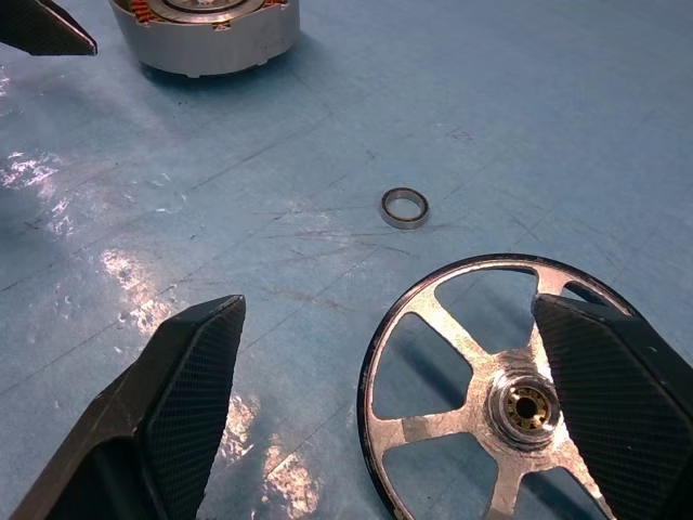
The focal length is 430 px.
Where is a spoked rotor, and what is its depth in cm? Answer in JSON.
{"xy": [511, 408], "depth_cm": 11.2}
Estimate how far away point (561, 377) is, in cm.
9.2
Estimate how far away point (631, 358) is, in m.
0.07
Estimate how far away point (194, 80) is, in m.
0.23
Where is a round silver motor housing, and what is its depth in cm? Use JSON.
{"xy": [191, 49], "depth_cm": 20.5}
